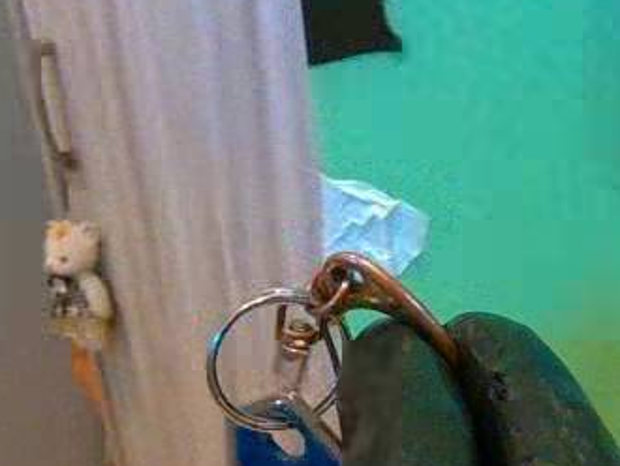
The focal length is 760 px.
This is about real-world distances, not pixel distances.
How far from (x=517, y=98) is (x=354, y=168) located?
0.165 ft

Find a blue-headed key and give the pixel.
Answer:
[275,425]

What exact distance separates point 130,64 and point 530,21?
33.4 cm

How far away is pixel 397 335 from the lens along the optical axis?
0.286 feet

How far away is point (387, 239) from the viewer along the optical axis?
187mm

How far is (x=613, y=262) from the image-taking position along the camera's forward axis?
0.144 m

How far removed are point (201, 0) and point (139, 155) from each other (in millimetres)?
121

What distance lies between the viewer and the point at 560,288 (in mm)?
154

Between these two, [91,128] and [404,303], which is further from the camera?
[91,128]

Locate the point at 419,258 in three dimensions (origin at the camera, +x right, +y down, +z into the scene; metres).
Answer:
(0.027, 0.006, 0.181)

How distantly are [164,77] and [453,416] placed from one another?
37.0 centimetres

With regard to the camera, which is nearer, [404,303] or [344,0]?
[404,303]

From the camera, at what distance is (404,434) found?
0.219 ft

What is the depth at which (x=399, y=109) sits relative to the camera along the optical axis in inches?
6.87

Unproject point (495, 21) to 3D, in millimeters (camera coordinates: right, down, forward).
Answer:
(37, -42, 151)

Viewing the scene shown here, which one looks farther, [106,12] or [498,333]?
[106,12]

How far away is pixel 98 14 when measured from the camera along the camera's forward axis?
0.460 metres

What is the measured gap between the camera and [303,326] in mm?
126
